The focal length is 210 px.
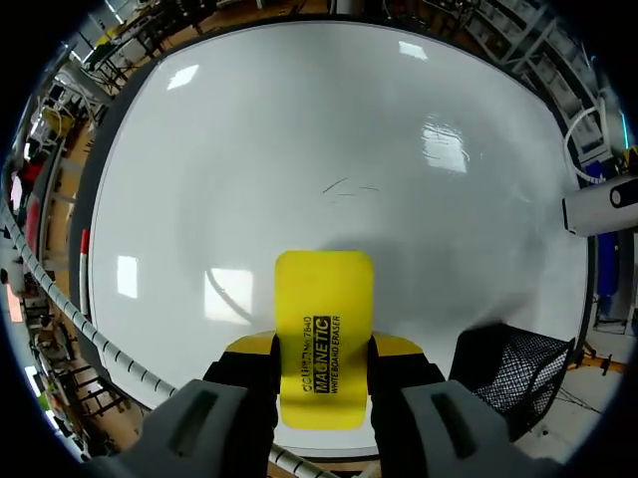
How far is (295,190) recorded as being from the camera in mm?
162

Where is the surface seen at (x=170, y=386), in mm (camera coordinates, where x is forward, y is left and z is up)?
(142, 167, -157)

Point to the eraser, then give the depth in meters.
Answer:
[324, 300], 0.090 meters

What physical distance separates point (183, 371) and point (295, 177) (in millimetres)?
216

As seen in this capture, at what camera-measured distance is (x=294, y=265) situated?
93mm

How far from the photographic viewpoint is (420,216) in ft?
0.524

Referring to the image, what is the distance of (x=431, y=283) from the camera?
0.154m

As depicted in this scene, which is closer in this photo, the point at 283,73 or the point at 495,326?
the point at 495,326

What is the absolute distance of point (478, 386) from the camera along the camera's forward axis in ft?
0.422

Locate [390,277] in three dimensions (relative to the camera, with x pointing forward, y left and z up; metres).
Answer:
(0.155, -0.051, -0.026)

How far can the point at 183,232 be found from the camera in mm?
158

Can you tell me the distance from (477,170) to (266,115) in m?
0.218

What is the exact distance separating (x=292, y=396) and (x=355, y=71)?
290 mm

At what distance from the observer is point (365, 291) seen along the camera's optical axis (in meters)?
0.091

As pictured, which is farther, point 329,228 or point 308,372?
point 329,228

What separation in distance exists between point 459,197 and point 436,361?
151mm

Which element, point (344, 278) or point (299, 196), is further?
point (299, 196)

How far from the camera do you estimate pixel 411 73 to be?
0.581 ft
